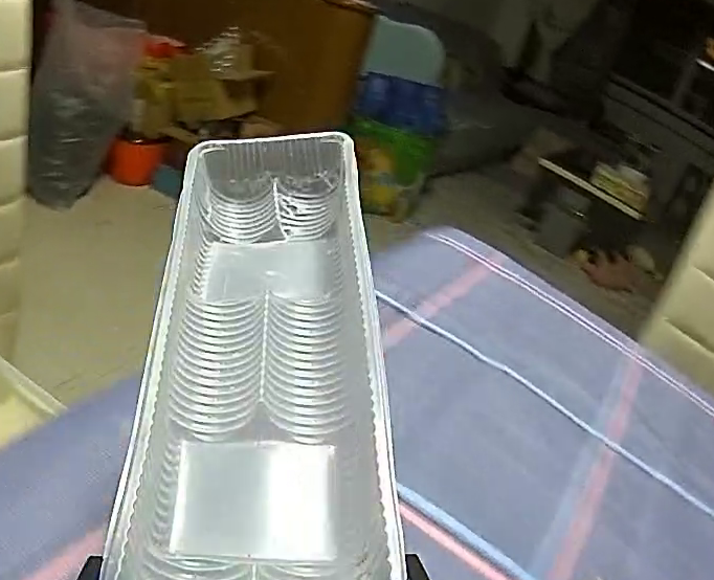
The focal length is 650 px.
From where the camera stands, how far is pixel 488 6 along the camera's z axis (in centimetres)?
528.5

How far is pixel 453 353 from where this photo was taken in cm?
42.8

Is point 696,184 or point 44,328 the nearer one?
point 44,328

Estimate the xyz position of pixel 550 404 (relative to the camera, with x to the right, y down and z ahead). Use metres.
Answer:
(0.131, 0.072, 0.418)

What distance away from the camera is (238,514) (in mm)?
121

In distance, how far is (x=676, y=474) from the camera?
1.328ft

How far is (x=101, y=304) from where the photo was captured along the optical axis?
1.650 metres

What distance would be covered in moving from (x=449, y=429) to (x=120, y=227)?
6.211ft

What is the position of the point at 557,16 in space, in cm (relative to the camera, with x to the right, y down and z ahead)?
(189.1, -256.8, 540.1)

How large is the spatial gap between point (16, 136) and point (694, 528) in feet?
2.020

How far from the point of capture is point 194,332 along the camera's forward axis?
0.162 meters

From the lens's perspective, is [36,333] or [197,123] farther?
[197,123]

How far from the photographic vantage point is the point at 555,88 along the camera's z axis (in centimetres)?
563.6

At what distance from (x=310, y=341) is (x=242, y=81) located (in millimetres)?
2206

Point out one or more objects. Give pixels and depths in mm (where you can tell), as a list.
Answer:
- purple plaid tablecloth (619, 463): 388 mm
- long clear plastic tray (264, 431)

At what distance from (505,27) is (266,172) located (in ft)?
19.992

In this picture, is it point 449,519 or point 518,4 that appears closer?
point 449,519

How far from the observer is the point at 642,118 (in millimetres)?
5432
